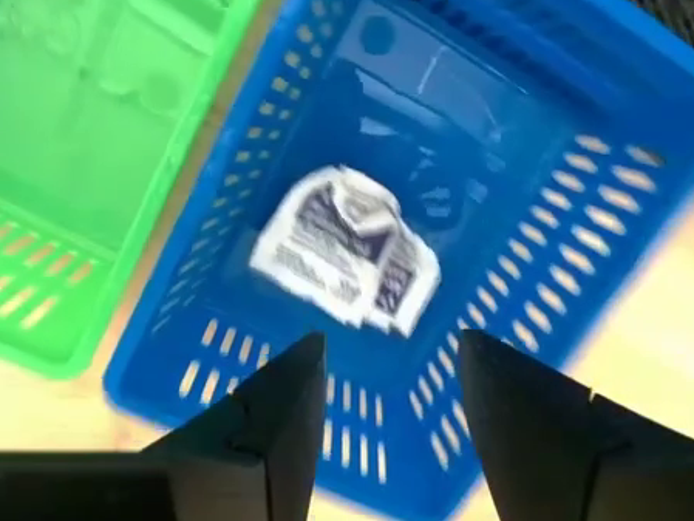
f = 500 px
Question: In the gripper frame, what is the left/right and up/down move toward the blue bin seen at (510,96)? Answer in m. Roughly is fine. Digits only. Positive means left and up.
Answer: [-0.05, 0.05]

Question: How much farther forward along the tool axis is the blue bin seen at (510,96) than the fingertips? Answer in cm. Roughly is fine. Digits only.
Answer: 8

